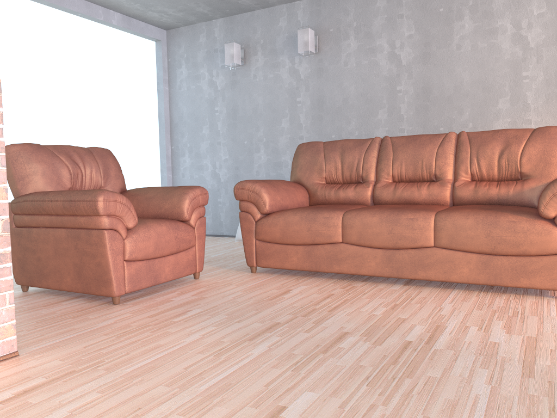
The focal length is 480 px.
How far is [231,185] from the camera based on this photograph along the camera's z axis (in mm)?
5503

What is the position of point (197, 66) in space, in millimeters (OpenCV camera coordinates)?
(-941, -1663, 5618)

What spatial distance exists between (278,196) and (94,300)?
138cm

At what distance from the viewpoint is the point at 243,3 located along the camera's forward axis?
4.98m

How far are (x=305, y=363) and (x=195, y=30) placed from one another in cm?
480

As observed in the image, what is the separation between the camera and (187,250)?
3113 mm

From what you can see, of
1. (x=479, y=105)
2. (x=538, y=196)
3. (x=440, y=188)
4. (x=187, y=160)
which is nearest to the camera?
(x=538, y=196)

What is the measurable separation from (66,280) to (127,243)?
44 cm

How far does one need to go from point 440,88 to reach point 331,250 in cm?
216

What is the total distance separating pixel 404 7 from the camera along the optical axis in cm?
444

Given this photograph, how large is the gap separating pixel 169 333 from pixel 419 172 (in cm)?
216

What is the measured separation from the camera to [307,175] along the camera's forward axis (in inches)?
153

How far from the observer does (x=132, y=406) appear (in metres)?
1.42

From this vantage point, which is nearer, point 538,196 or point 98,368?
point 98,368

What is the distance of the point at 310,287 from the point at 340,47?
2812mm

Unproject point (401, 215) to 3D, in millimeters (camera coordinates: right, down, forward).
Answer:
(723, 37, 2843)

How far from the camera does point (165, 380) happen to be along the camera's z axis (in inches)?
63.3

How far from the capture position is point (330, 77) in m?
4.83

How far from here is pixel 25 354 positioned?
6.20 ft

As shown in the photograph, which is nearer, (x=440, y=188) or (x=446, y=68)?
(x=440, y=188)

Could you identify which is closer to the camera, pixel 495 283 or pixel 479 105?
pixel 495 283

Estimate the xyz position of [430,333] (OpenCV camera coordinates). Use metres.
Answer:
(0.63, 0.52, 2.01)

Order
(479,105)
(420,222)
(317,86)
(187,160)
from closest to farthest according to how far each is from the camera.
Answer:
(420,222)
(479,105)
(317,86)
(187,160)
